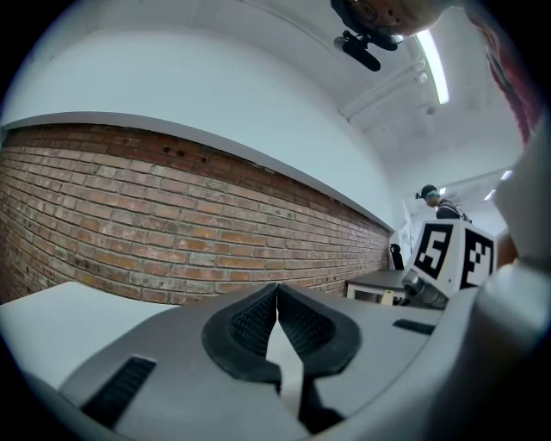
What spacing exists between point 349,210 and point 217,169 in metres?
1.274

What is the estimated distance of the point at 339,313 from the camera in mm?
57

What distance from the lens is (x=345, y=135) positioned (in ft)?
4.301

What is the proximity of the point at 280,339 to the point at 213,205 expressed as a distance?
1.896ft

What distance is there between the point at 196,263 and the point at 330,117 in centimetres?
181.2

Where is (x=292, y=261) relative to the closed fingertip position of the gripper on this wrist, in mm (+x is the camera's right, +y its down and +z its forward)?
(96, 197, 657)

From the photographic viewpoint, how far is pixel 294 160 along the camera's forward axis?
2.366 feet

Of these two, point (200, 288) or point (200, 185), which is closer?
point (200, 288)

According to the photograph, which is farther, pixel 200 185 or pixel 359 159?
pixel 359 159

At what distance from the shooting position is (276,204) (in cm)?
77.1

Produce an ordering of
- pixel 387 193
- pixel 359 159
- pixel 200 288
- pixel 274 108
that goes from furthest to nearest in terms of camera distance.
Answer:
pixel 387 193 → pixel 359 159 → pixel 274 108 → pixel 200 288

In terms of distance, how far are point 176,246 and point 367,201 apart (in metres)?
1.673

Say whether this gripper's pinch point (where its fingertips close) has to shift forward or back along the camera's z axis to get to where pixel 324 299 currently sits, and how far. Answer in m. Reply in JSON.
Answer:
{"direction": "back", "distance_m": 0.034}

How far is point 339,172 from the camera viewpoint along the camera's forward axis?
100.2 cm

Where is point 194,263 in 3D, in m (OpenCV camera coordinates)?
(-0.348, 0.185, 0.493)

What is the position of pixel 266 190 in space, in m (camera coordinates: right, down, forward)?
(-0.051, -0.172, 0.747)

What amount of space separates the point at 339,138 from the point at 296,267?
136.6cm

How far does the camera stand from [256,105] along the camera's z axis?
0.650 metres

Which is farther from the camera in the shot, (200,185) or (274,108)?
(274,108)

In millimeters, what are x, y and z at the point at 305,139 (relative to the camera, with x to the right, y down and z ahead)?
(214, -581, 831)

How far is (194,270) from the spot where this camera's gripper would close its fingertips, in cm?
54.4

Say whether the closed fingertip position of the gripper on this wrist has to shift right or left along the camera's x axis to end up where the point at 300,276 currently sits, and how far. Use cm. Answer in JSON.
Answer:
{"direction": "right", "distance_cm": 15.0}

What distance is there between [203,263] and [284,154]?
69.2cm

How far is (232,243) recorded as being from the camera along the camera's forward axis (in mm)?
596

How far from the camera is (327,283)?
0.915 m

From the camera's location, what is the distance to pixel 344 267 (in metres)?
1.075

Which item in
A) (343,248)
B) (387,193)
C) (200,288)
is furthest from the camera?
(387,193)
